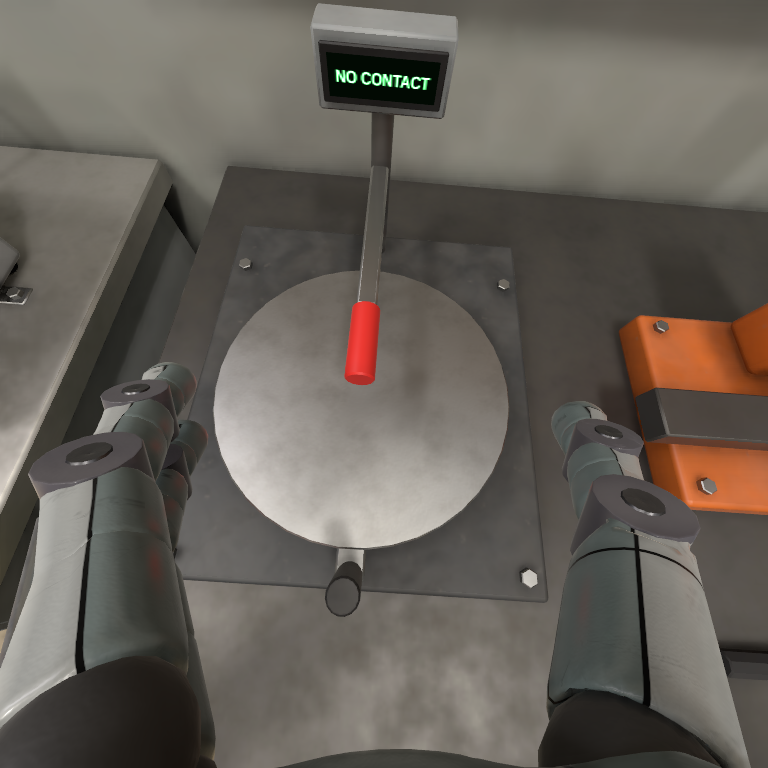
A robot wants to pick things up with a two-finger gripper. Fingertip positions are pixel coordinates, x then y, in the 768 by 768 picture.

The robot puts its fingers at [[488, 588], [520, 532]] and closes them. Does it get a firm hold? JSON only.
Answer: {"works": false, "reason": "misses"}

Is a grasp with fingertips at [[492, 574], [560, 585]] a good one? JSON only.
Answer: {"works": true}

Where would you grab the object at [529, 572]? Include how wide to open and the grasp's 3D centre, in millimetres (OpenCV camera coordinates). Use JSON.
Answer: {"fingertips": [[506, 576], [545, 577]], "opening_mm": 35, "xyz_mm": [128, 173, 300]}

